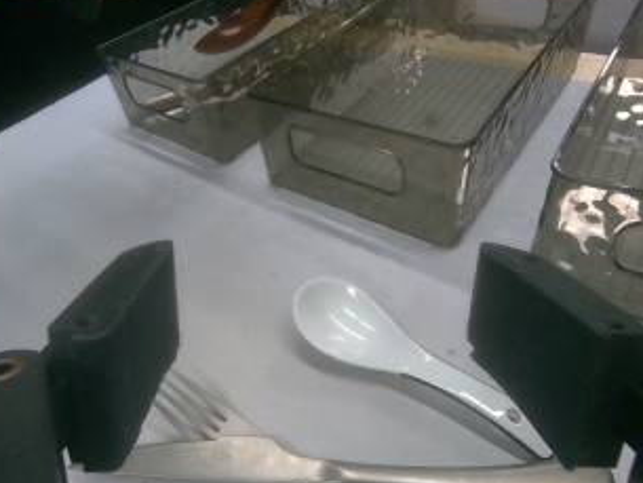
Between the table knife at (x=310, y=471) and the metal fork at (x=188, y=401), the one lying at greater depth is the metal fork.
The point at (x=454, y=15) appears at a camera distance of 18 inches.
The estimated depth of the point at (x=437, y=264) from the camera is 11 inches.
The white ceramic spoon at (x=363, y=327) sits 10 inches from the camera.
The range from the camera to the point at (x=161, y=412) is 9 inches.
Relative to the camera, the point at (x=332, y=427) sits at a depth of 9 inches.
